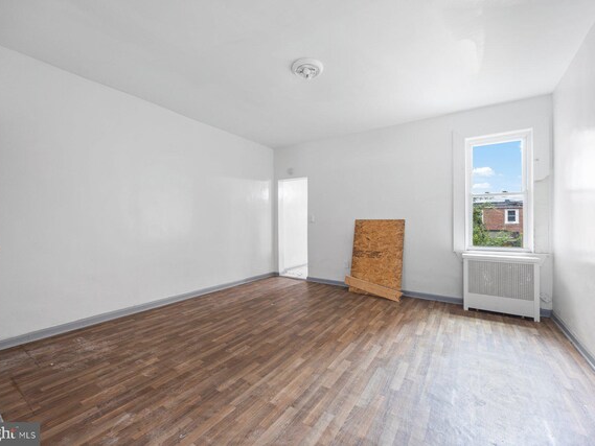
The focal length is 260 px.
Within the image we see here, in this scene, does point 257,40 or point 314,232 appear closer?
point 257,40

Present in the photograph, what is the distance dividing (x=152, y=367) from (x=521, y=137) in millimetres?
5175

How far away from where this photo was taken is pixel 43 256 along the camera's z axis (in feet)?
8.95

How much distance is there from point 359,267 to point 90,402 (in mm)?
3801

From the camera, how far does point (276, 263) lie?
5862 millimetres

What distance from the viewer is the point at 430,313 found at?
11.2 ft

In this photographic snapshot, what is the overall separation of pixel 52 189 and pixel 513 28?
4668mm

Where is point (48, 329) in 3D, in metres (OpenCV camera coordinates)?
(-2.60, 1.12, 2.75)

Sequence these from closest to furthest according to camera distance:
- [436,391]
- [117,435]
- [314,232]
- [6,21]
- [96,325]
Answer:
[117,435], [436,391], [6,21], [96,325], [314,232]

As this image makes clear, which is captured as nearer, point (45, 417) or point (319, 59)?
point (45, 417)

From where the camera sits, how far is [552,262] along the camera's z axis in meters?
3.22

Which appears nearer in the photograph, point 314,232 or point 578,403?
point 578,403

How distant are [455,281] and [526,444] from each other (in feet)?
9.04

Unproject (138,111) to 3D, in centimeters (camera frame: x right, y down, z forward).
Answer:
(-214, -151, 352)

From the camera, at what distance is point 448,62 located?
8.50ft

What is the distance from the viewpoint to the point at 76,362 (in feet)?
7.42

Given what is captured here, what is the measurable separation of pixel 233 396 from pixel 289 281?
354cm

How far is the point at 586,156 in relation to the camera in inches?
90.3

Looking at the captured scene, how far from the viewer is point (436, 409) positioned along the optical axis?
1.63 metres

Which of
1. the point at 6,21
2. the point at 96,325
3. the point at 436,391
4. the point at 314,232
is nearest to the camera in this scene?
the point at 436,391

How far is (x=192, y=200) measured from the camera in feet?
13.9

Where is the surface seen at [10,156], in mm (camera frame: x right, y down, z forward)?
(-2756, -645, 2531)

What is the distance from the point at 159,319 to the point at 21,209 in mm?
1801
